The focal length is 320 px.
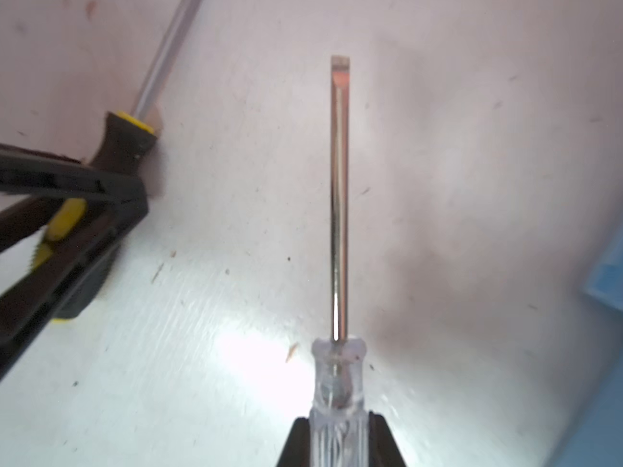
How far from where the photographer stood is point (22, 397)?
164mm

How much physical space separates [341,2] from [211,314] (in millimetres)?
132

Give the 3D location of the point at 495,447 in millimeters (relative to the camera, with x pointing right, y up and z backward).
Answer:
(76, -83, -123)

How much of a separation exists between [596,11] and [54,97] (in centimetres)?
22.4

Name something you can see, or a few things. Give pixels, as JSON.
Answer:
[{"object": "clear-handled screwdriver", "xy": [338, 413]}]

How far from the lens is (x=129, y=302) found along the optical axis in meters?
0.151

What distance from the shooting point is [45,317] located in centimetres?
10.6

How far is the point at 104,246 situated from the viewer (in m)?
0.126

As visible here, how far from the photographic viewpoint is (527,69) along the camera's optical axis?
0.119 metres

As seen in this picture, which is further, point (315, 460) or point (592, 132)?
point (592, 132)

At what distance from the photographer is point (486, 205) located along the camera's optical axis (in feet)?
0.402

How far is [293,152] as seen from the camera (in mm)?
136

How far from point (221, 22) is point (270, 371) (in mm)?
139

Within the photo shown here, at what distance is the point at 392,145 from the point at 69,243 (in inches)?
4.77

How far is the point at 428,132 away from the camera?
126 mm

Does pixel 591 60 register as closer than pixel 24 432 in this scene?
Yes

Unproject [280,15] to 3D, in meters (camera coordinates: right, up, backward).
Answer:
(-0.012, 0.082, -0.136)

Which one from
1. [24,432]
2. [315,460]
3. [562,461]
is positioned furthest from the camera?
[24,432]
